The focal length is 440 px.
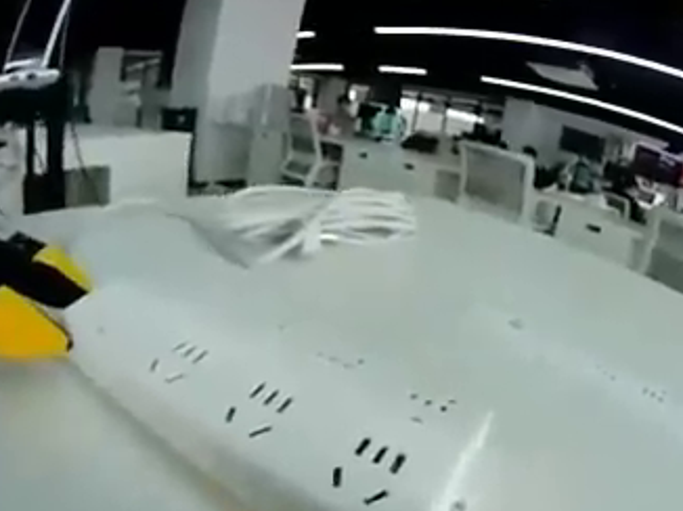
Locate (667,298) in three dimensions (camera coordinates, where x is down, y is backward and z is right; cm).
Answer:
(4.1, -57.0, 51.6)

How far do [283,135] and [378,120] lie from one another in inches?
52.62

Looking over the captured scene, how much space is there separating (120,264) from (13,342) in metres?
0.17

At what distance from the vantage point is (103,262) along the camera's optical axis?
1.098ft

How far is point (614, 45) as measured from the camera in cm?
349.9

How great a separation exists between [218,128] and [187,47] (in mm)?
1186

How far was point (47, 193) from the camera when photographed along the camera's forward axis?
0.70 m

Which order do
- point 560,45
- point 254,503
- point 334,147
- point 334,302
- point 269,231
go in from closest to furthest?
point 254,503 → point 334,302 → point 269,231 → point 334,147 → point 560,45

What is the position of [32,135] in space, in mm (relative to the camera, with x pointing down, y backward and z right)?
(-493, -1273, -1088)

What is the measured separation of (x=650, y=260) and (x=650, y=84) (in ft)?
13.14

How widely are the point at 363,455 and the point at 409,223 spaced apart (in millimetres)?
414

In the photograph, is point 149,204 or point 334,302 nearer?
point 334,302

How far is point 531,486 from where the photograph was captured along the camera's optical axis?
16.0cm

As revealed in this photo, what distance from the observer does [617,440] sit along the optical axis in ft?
0.65

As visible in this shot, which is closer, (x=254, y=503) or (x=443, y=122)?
(x=254, y=503)

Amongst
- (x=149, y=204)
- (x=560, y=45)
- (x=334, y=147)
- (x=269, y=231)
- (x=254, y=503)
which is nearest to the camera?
(x=254, y=503)

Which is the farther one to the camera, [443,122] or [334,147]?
[443,122]

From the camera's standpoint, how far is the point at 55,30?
46.6 cm

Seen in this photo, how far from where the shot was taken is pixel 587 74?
4.15 metres

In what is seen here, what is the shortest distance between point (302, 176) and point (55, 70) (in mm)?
2844

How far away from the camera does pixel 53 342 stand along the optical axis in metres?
0.19

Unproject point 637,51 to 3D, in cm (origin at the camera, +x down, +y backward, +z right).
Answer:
(-222.5, -337.0, 281.9)

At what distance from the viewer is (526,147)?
4698mm
